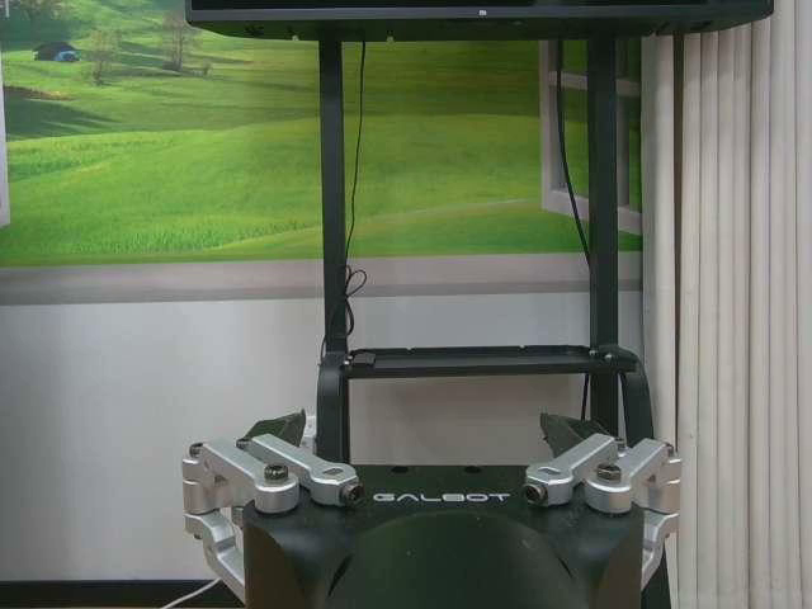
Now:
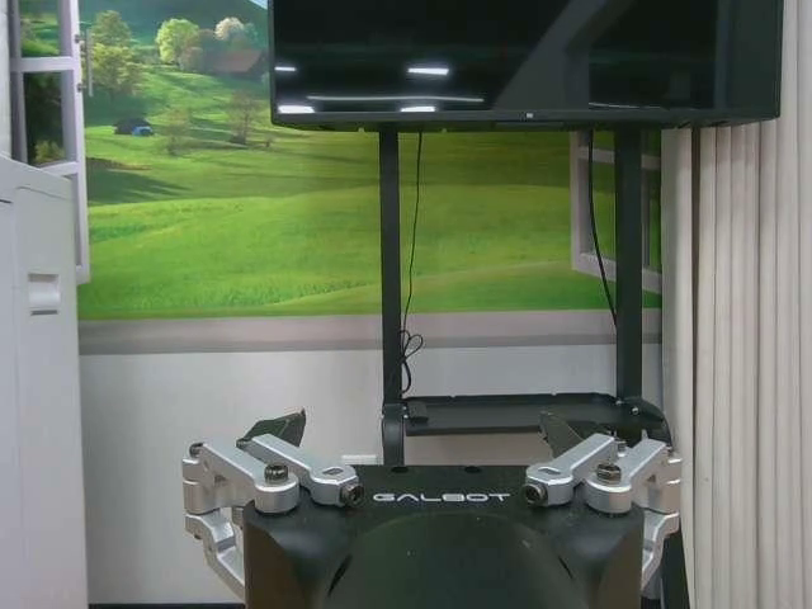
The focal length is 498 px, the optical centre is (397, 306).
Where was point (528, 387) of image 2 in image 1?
[494, 340]
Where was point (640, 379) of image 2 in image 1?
[615, 326]
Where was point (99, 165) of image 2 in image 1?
[18, 94]
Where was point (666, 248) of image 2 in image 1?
[646, 179]
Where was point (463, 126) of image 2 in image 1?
[408, 30]
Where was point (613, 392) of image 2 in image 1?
[587, 342]
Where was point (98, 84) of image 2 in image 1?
[15, 3]
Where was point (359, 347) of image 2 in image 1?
[305, 294]
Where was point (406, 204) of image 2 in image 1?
[357, 136]
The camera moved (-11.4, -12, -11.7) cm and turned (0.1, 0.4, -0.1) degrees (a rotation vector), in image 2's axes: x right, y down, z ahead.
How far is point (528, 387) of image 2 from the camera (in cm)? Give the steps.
Match in image 1: (494, 340)
Lens distortion: small
Corrected for the turn = (494, 340) rotated by (-0.1, -0.4, 0.1) degrees = (490, 341)
Shift in y = 341 - 387 = -46 px
Pixels from centre = 341 - 306 = 35 px
Depth = (focal length * move down - pixels from centre * move ahead) / shift = (498 * (-12) - 35 * (-11.7)) / (-46) = (-5976 - (-409.5)) / (-46) = -5566.5 / (-46) = 121.0 cm
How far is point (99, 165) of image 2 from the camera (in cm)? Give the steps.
Match in image 1: (18, 94)
Lens distortion: small
Corrected for the turn = (18, 94) rotated by (-0.1, -0.4, 0.1) degrees = (13, 93)
Shift in x = 13 - 99 = -86 px
Pixels from centre = 13 - 397 = -384 px
Depth = (focal length * move right - pixels from centre * move ahead) / shift = (498 * (-11.4) - (-384) * (-11.7)) / (-86) = (-5677.2 - 4492.8) / (-86) = -10170 / (-86) = 118.3 cm
